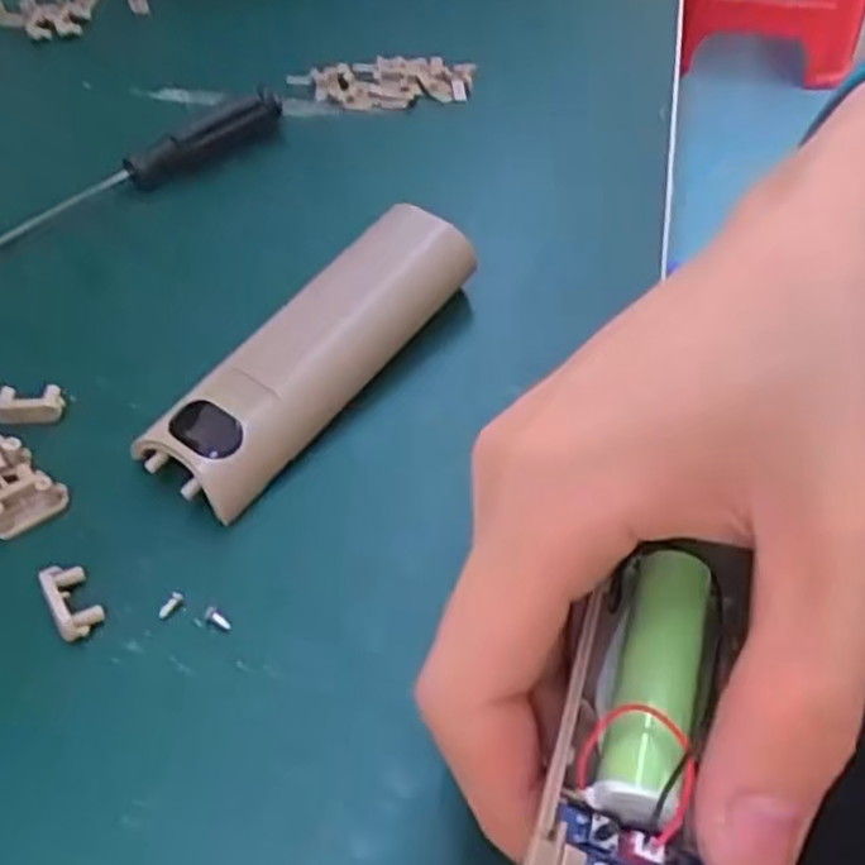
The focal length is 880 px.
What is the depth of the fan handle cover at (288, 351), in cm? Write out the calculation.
Edge pixels: (179, 492), (448, 223)
True span: about 10.1 cm
Span in the image = sqrt((448 - 179)^2 + (492 - 223)^2) = 380 px
Depth = focal length * true span / span in the image = 880 * 10.1 / 380 = 23.4 cm
